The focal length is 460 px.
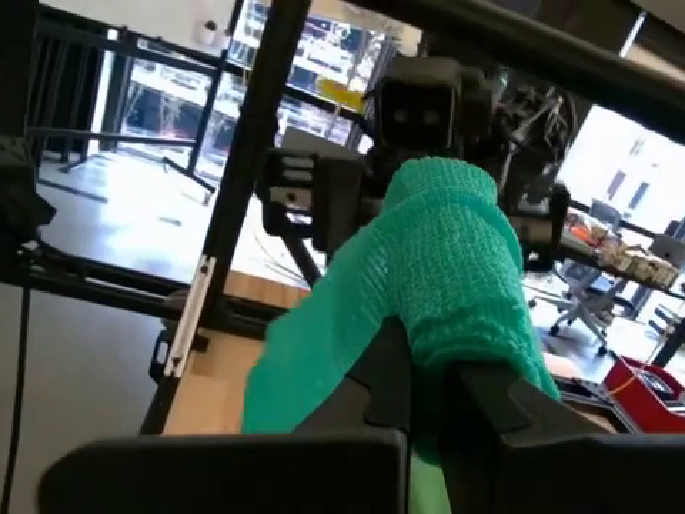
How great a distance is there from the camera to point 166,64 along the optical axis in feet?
9.32

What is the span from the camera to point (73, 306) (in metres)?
1.76

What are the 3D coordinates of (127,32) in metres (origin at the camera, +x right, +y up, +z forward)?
(-1.142, 1.201, 2.547)

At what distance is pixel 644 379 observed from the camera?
2.65m

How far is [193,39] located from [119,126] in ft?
2.47

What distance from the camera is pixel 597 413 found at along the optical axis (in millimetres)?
800

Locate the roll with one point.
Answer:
(448, 271)

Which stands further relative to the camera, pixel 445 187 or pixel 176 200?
pixel 176 200

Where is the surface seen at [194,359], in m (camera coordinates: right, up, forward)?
(-0.181, -0.127, 0.586)

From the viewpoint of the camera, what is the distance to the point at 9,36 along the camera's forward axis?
0.50m

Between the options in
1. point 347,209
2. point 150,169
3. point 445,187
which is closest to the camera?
point 445,187

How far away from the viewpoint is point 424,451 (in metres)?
0.09

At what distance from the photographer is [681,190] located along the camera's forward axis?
3.39m

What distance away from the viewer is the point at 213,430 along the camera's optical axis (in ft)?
1.62

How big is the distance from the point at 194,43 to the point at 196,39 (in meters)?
0.03

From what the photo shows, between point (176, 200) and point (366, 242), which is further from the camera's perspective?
point (176, 200)

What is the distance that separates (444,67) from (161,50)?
301.1 centimetres

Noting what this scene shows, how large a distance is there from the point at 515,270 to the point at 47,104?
2.88 metres
